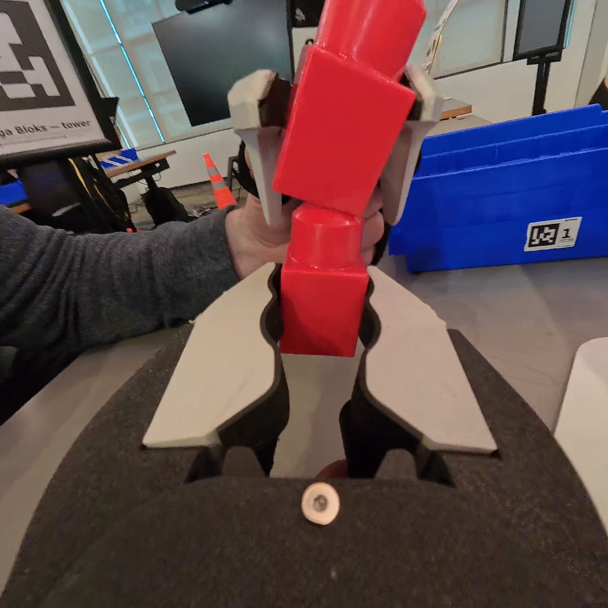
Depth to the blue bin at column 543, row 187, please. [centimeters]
24.0 cm
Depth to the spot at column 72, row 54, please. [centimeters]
57.9 cm
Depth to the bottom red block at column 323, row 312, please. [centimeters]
11.5 cm
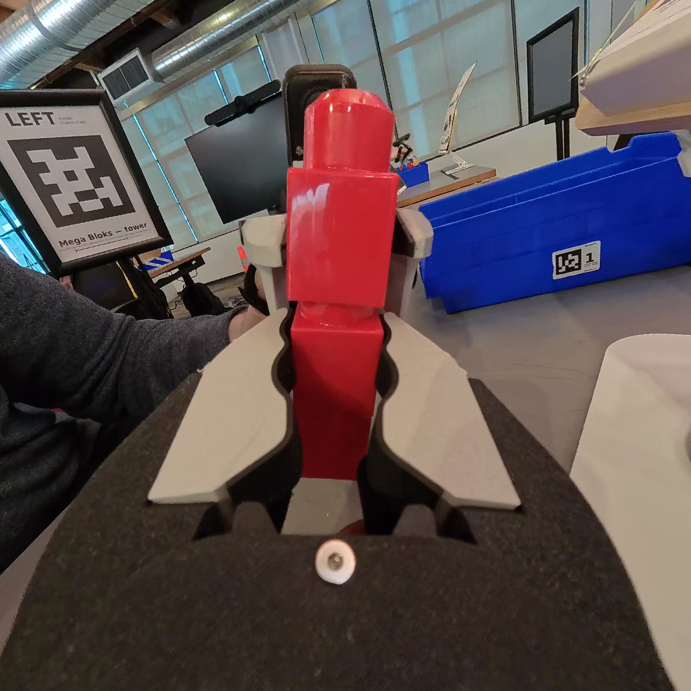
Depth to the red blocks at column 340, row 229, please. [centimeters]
9.5 cm
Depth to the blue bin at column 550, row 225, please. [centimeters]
31.1 cm
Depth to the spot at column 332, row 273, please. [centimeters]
10.0 cm
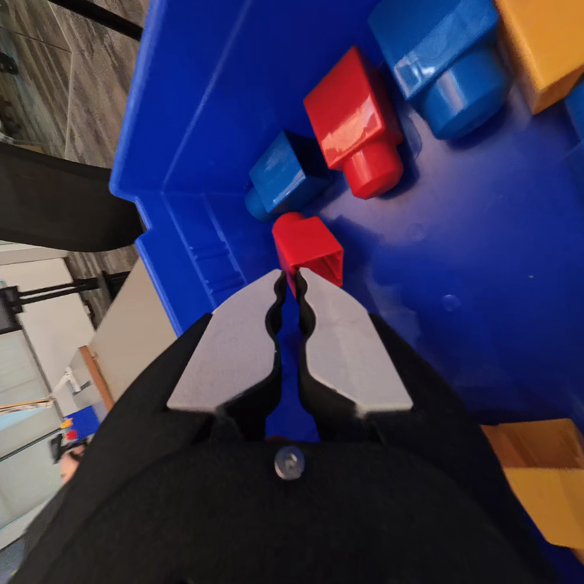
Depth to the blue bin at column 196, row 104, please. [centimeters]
11.2 cm
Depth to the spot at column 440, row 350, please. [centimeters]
14.8 cm
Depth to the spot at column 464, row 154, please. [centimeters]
11.7 cm
